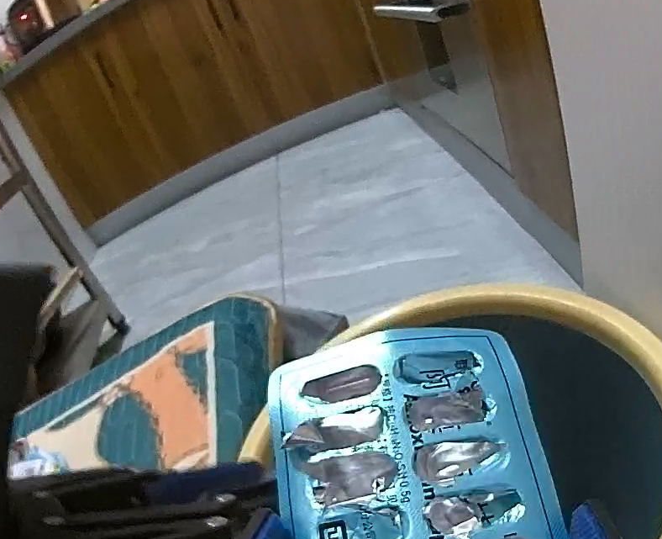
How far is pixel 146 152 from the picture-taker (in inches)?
67.96

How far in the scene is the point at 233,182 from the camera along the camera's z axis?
1.73 meters

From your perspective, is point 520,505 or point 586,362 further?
point 586,362

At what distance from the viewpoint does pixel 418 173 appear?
3.943ft

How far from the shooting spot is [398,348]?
13.8 centimetres

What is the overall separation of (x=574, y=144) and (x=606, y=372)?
140mm

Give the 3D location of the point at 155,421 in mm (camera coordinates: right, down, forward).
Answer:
(-155, 122, 415)

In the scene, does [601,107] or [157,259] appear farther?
[157,259]

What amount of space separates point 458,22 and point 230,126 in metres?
1.14

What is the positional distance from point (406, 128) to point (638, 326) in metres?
1.36

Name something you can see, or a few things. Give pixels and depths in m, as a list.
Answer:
- blue blister pack [421, 518]: 0.106 m

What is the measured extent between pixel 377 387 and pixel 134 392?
401 mm

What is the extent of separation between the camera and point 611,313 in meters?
0.26

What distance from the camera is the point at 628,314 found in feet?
0.92

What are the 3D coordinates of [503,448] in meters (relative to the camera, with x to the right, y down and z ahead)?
(0.042, 0.043, 0.115)

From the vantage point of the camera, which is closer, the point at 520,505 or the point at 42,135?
the point at 520,505

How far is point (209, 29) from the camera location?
155.0 centimetres

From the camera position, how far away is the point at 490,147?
33.15 inches
